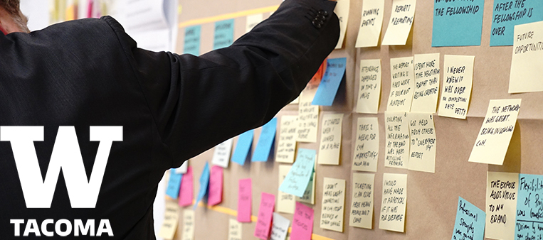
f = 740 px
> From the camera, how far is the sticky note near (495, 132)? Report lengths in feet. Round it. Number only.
5
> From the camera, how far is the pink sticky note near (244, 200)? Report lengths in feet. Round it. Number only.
6
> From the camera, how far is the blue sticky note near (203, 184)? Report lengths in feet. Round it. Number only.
7
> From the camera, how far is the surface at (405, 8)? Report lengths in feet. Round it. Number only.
5
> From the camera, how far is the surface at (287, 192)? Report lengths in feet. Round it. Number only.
6
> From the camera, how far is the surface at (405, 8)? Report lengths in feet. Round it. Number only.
5
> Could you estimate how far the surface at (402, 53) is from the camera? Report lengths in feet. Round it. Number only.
5
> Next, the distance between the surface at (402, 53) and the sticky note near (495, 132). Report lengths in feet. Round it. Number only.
1
